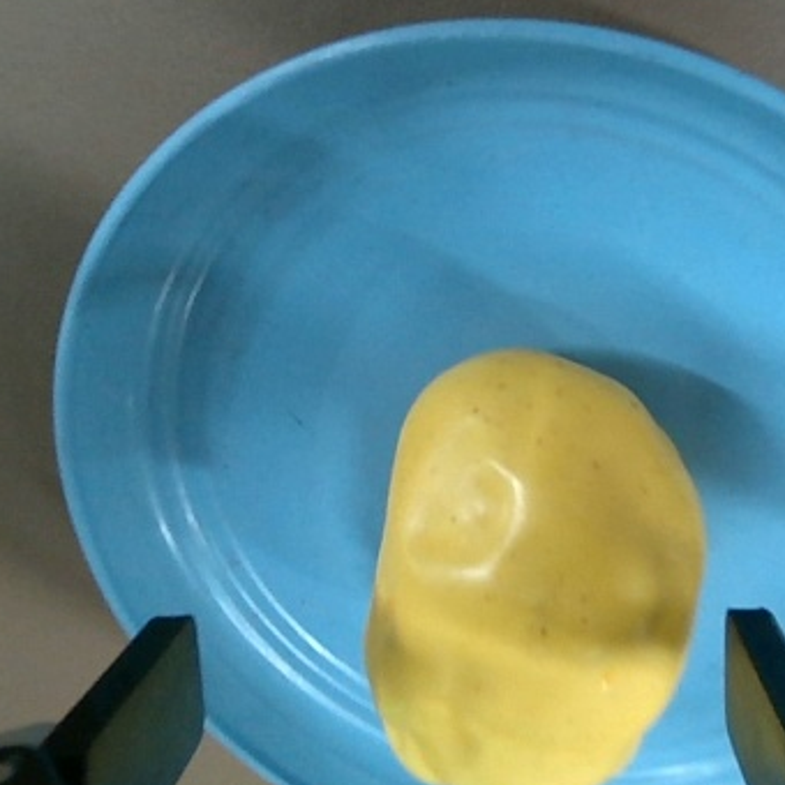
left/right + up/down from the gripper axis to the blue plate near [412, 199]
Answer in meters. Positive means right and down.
[-0.010, -0.079]
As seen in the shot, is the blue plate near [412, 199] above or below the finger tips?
above
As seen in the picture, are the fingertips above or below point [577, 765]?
above
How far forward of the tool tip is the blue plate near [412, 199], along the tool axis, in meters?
0.018
